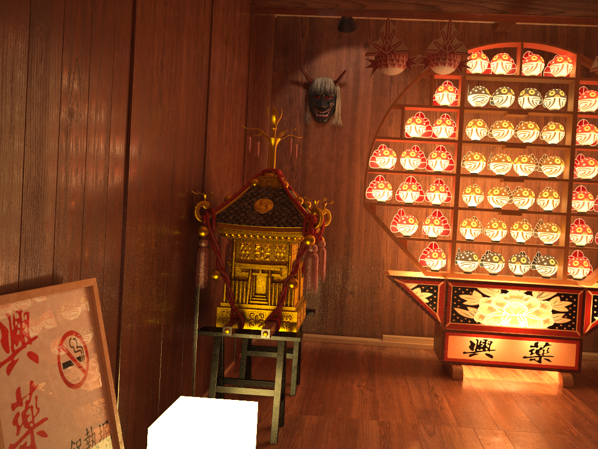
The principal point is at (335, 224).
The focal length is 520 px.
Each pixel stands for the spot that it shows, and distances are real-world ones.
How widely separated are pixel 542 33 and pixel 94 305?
3818 mm

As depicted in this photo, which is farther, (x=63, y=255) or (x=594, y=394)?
(x=594, y=394)

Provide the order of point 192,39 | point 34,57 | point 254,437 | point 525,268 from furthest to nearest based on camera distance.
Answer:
point 525,268, point 192,39, point 254,437, point 34,57

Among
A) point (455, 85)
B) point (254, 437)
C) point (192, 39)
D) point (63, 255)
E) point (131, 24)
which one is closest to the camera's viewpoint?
point (63, 255)

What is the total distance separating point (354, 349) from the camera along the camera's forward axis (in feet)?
12.6

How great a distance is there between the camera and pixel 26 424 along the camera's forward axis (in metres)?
1.10

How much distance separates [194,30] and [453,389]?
2.38 m

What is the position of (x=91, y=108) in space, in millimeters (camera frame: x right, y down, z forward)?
(-687, -327, 1457)

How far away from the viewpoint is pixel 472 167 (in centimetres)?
340

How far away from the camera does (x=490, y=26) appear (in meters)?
3.99

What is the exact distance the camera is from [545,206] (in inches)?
134

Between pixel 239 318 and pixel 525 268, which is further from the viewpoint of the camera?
pixel 525 268

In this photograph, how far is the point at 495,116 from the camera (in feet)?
13.1

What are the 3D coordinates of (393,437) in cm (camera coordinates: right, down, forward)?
(27, 96, 234)

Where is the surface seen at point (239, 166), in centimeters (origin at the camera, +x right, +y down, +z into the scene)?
(-59, -36, 319)

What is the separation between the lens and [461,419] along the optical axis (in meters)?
2.59

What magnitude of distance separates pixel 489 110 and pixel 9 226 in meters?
2.94

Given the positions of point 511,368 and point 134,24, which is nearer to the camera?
point 134,24

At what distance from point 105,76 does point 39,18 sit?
1.04 feet

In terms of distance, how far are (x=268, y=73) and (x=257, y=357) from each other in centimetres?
209

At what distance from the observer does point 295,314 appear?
7.90 feet

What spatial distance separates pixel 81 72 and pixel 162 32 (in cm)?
60

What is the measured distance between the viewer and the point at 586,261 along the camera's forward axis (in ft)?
11.1
